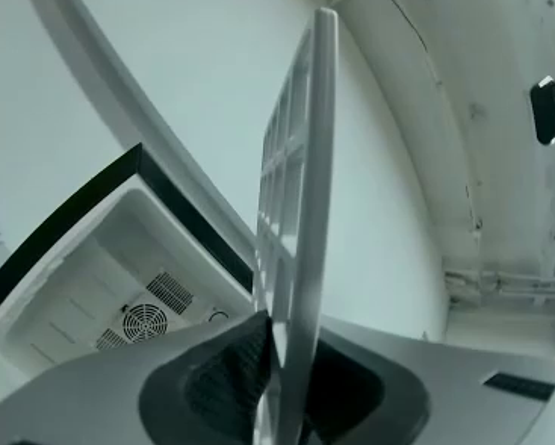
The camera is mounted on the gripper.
Is the spot at (446, 327) less than 6.6 ft from the camera? (Y/N) N
Which is nearer to the camera, would you say: the spot at (380, 186) or the spot at (102, 199)? I'd say the spot at (102, 199).
Which of the spot at (454, 103) and the spot at (79, 341) is at the greater distance from the camera? The spot at (454, 103), I'd say.
distance camera the spot at (463, 298)
No need to be exact. I'd say 9 ft.
How far away from the viewer does the spot at (448, 171) sit? No need to be exact. Somewhere near 6 ft.
